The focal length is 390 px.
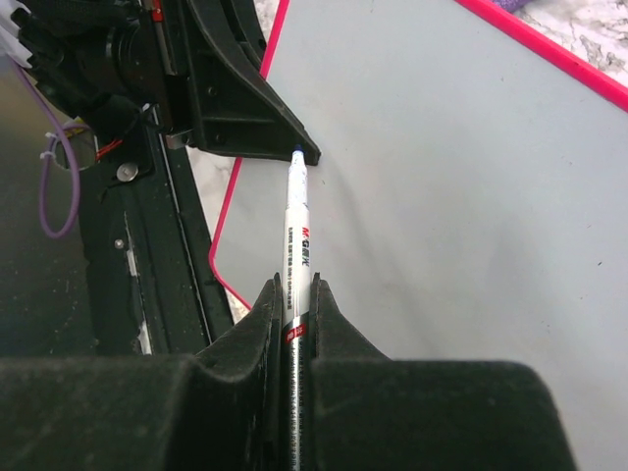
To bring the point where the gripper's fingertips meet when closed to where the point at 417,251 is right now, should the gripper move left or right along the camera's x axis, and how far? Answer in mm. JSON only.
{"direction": "right", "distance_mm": 67}

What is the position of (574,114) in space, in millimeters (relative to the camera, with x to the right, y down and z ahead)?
(105, -50, 155)

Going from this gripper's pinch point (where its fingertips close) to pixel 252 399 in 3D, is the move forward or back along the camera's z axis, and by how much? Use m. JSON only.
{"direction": "back", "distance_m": 0.101}

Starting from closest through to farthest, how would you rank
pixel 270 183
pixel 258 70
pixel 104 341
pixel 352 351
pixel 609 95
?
pixel 352 351, pixel 609 95, pixel 258 70, pixel 270 183, pixel 104 341

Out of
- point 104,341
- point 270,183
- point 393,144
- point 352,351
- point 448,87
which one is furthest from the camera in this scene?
point 104,341

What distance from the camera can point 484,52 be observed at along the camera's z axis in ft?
0.53

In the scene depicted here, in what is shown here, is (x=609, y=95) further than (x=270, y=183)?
No

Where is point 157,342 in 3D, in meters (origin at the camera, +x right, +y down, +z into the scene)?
(-0.177, 0.117, 0.425)

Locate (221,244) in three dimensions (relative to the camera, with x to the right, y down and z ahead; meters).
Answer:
(-0.083, 0.006, 0.334)

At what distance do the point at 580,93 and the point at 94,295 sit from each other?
0.49m

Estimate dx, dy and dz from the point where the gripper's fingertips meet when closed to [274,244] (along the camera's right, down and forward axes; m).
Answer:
(-0.027, -0.014, 0.148)

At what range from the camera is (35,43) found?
0.955ft

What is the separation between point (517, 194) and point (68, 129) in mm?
609

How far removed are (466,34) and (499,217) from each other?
3.39 inches

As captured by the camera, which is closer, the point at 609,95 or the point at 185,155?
the point at 609,95

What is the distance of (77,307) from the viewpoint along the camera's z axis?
1.487 ft

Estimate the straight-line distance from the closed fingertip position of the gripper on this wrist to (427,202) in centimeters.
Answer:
10.0

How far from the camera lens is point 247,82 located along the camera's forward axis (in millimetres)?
224

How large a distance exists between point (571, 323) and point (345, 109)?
0.17 meters

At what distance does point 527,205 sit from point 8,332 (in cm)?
55.7

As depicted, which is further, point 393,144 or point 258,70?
point 258,70

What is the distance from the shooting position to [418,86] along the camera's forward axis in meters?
0.18

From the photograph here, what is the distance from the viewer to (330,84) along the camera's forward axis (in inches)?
8.31

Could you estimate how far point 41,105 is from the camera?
0.54 m

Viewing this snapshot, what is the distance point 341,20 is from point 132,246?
390 mm

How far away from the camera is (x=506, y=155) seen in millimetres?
176

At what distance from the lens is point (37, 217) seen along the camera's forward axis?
1.671ft
